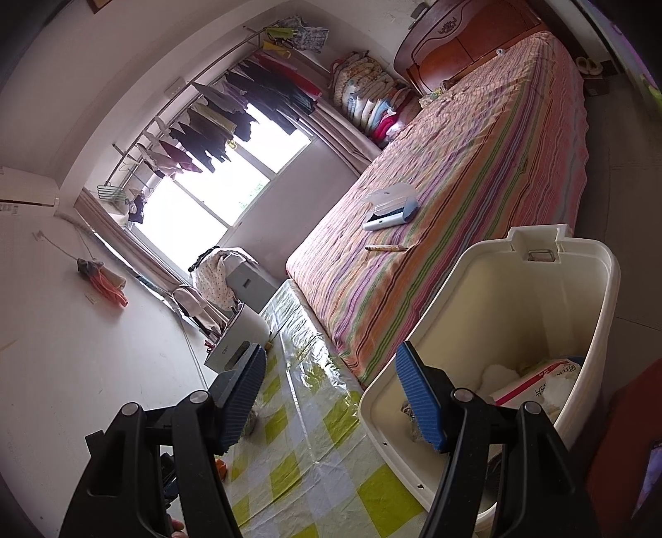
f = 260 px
how far behind the carton at (537, 383), depth-wise, is point (214, 148)? Tell me briefly.
Looks like 1.85 meters.
What's the camera depth reading for point (177, 219)? Tell me briefly.
2.49 meters.
Is point (415, 137) less than 2.3 meters from the camera? Return a boolean.
True
